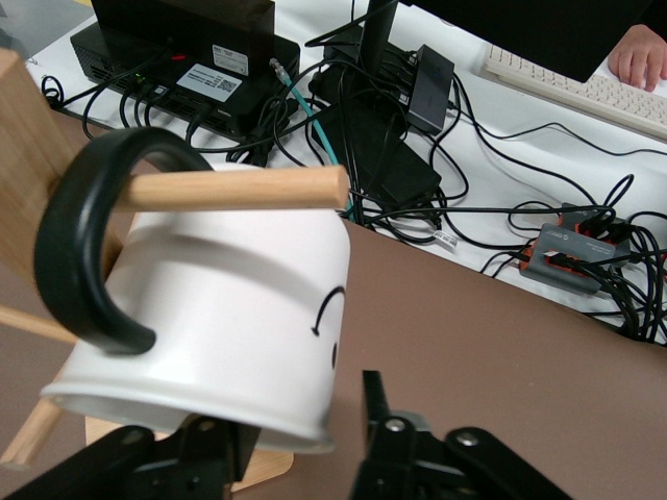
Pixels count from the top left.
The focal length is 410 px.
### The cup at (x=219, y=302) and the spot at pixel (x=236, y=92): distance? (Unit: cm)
48.2 centimetres

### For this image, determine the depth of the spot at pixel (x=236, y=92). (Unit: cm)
53.0 centimetres

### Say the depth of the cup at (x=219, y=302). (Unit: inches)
4.6 inches

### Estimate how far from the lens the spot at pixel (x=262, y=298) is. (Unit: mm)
123 millimetres

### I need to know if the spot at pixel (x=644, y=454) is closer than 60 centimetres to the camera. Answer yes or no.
Yes

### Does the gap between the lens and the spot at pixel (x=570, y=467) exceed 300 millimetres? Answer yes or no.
Yes

